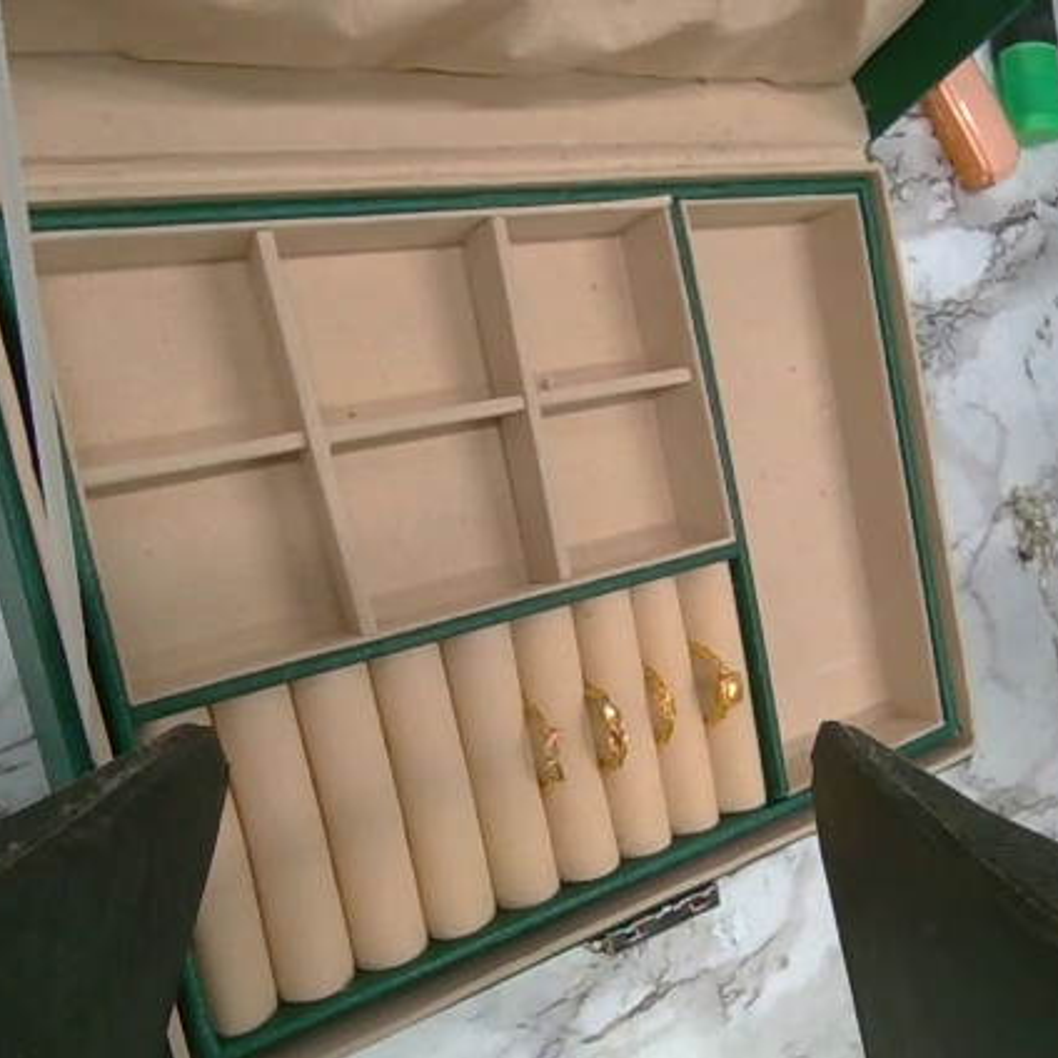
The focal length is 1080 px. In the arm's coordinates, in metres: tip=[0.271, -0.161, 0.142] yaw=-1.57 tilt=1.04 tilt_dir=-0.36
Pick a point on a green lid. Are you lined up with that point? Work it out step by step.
Green lid: pixel (1029, 63)
Spot straight below the gripper: (330, 728)
Error right in the picture ≈ 0.278 m
Error up in the picture ≈ 0.240 m
Picture right, in the arm's axes = (cos(yaw), sin(yaw)) = (cos(-1.57), sin(-1.57)) = (0.001, -1.000)
Picture up, in the arm's axes = (-sin(yaw), cos(yaw)) = (1.000, 0.001)
Move = error right × picture right + error up × picture up = 0.278 × (0.001, -1.000) + 0.240 × (1.000, 0.001) = (0.240, -0.278) m
Goal = tip + move = (0.271, -0.161) + (0.240, -0.278) = (0.511, -0.439) m
Distance to move = √(0.240² + (-0.278)²) = 0.367 m
Lined up (within 0.02 m)? 0.367 ≥ 0.02, so no
